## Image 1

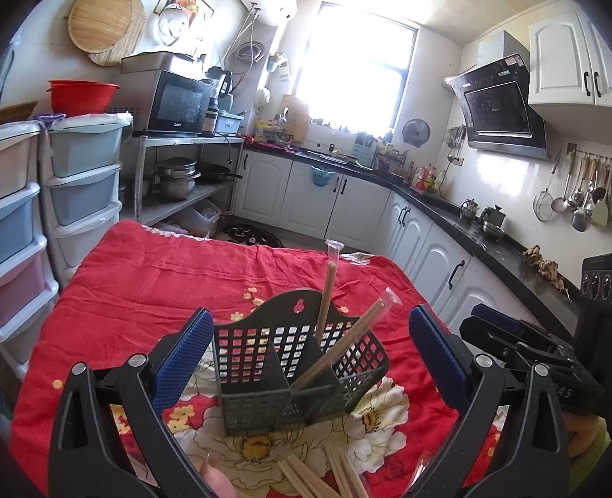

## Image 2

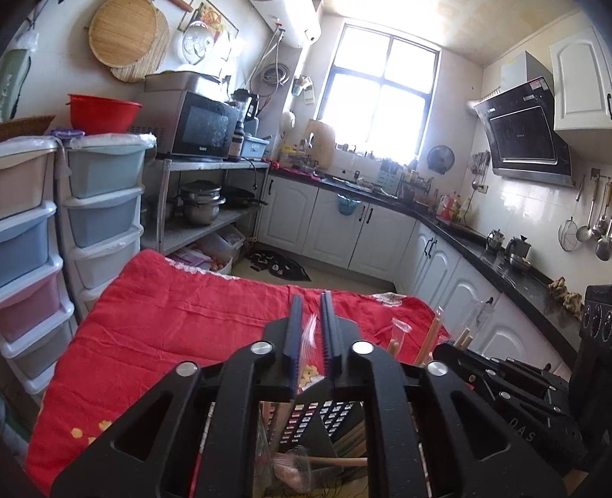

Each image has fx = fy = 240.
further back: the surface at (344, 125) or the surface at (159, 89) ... The surface at (344, 125)
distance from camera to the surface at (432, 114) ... 193.6 centimeters
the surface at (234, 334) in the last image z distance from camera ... 39.0 centimeters
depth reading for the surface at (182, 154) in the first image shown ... 154.3 centimeters
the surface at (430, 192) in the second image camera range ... 208.3 centimeters
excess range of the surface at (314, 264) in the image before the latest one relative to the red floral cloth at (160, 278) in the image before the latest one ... 20.2 centimeters
